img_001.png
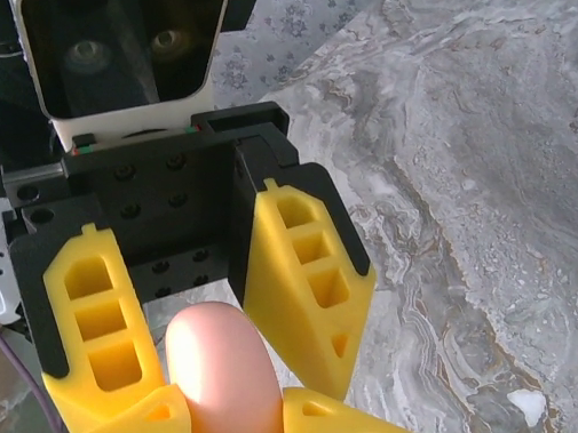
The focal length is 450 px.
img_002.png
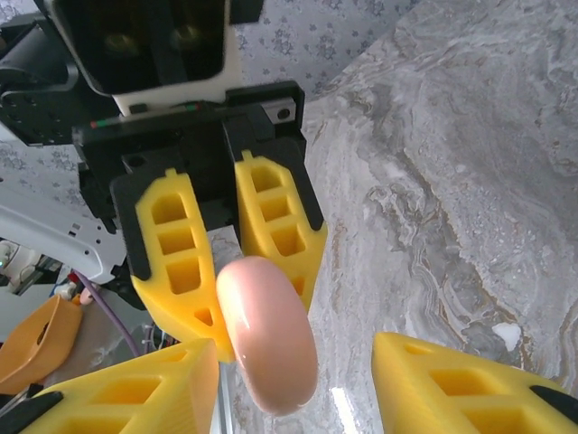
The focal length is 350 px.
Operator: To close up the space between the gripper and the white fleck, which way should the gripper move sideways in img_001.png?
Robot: right
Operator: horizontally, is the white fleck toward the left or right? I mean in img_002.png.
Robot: right
